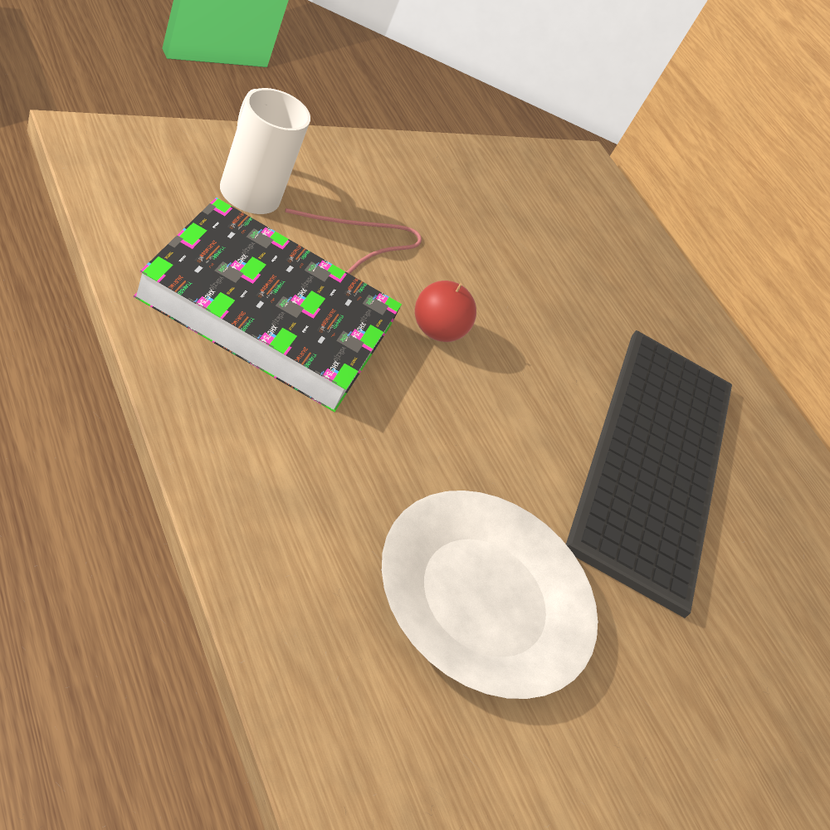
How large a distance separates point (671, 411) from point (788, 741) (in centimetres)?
36.7

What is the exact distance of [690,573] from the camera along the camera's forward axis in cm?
100.9

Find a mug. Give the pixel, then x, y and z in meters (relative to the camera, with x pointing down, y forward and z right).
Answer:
[264, 150], at (-0.267, 1.067, -0.152)

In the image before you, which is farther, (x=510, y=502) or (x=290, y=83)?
(x=290, y=83)

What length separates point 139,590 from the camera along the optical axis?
179.4 centimetres

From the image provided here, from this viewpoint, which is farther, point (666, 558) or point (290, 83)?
point (290, 83)

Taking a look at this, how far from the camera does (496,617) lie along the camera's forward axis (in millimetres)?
900

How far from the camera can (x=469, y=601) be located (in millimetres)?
900

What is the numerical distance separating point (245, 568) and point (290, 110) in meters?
0.510

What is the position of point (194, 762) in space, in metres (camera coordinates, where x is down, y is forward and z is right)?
(0.540, 1.642, -0.343)

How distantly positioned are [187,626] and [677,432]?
0.992m

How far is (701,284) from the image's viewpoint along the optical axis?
1376 millimetres

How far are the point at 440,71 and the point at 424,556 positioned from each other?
2697 mm

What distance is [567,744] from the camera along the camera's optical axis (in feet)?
2.793

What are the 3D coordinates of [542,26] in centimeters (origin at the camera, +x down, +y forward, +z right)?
(-118.7, 323.1, 39.0)

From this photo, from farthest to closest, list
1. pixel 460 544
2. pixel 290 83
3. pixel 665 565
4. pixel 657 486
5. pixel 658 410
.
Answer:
pixel 290 83 > pixel 658 410 > pixel 657 486 > pixel 665 565 > pixel 460 544

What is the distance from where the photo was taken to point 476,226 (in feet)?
4.157

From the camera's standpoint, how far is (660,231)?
1421mm
